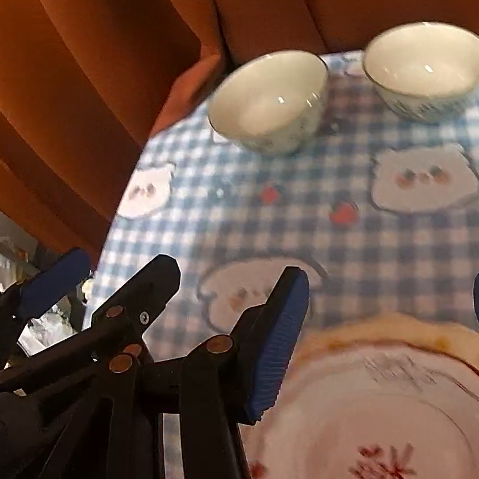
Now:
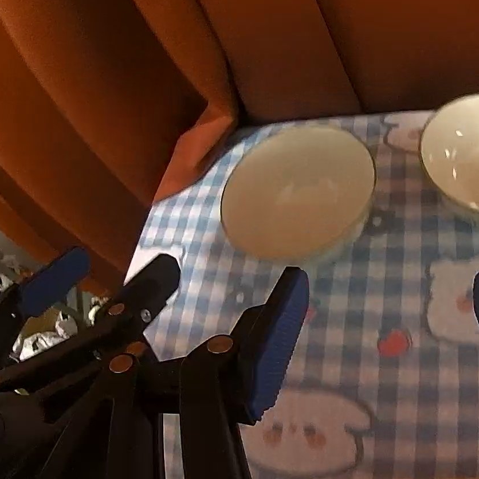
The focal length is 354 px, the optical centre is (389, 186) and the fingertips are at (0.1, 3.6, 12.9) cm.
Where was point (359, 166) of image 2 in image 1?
[315, 75]
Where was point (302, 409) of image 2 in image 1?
[263, 274]
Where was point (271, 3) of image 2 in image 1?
out of view
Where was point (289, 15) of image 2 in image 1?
out of view
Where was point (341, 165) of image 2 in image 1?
[301, 77]
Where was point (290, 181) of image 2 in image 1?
[261, 92]
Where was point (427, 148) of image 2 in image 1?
[371, 64]
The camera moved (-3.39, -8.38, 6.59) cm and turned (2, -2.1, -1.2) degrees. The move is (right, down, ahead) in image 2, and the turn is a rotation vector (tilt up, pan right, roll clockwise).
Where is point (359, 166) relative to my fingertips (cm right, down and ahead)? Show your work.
Same point in image 1: (315, 75)
Lens distortion: too large to triangulate
Depth ~ 27.1 cm
Right of the camera = (x - centre x) * depth / focal length = (359 - 389) * 27.1 / 354 = -2.3 cm
Down from the camera = (y - centre y) * depth / focal length = (166 - 186) * 27.1 / 354 = -1.5 cm
Offset = (right, down, depth) - fingertips = (-2.3, -1.5, 27.1) - (0.1, 3.6, 12.9) = (-2.4, -5.1, 14.2) cm
Between the fingers? no
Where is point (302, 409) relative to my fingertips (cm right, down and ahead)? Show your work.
Same point in image 1: (263, 274)
Lens distortion: too large to triangulate
Depth ~ 22.1 cm
Right of the camera ~ -6.6 cm
Down from the camera ~ 16.8 cm
Offset = (right, down, depth) - fingertips = (-6.6, 16.8, 22.1) - (0.1, 3.6, 12.9) = (-6.7, 13.2, 9.2) cm
Between the fingers? no
